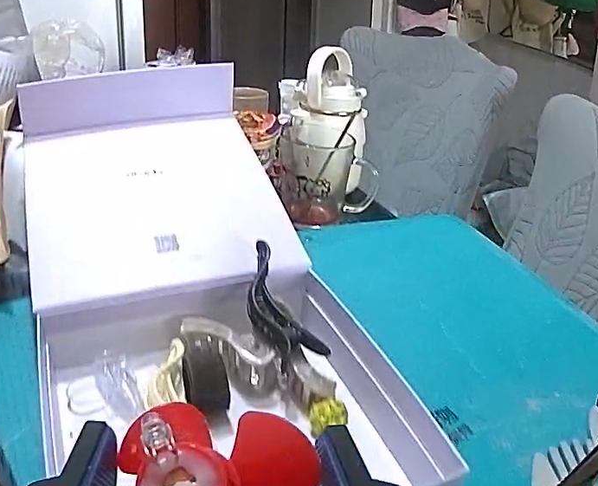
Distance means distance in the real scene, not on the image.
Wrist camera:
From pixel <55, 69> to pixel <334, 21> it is 1.905 m.
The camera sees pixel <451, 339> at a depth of 0.457 m.
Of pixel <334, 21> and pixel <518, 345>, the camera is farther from pixel <334, 21>.
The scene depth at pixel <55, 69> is 0.700 m.
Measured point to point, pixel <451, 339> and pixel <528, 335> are 0.083 m apart.
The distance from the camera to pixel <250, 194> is 0.477 m.
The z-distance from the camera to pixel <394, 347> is 0.442 m.
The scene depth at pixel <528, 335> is 0.467 m.
